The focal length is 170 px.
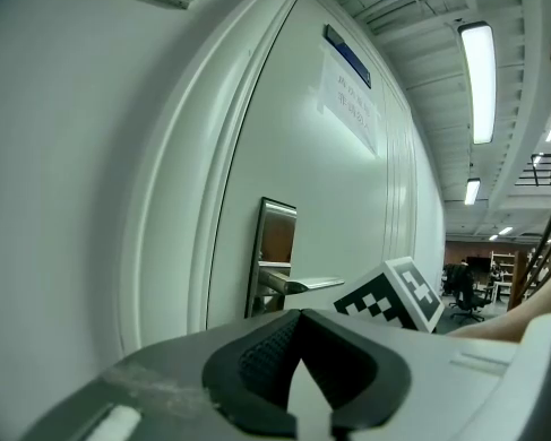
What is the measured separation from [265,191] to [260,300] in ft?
0.573

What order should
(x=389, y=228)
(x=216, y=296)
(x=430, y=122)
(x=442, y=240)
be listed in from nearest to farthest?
(x=216, y=296) → (x=389, y=228) → (x=430, y=122) → (x=442, y=240)

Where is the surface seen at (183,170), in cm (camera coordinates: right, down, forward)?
(-11.0, -6.0, 19.0)

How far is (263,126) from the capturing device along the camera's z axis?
26.8cm

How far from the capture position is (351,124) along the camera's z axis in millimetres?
424

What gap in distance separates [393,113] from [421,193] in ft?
2.145

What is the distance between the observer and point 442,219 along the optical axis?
86.41 inches

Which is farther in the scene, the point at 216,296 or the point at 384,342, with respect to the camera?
the point at 216,296

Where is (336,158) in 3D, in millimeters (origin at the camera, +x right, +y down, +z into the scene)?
(146, -150, 382)

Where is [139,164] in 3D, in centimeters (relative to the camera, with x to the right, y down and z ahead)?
(-14.5, -5.9, 15.4)

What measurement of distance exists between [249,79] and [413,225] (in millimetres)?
961

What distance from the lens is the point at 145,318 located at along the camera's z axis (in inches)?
6.21

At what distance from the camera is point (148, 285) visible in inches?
6.47

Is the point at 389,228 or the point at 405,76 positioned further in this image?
the point at 405,76

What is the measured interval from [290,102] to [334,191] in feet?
0.706

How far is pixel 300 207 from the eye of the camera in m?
0.317

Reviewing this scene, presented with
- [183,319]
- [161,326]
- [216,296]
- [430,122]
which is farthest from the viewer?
[430,122]

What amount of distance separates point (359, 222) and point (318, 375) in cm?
42.6

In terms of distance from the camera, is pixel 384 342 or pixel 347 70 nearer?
pixel 384 342

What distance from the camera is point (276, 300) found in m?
0.274

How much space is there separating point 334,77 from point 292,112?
0.252 meters

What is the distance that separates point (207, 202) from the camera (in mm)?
217

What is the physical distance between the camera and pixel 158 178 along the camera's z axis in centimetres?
17.0
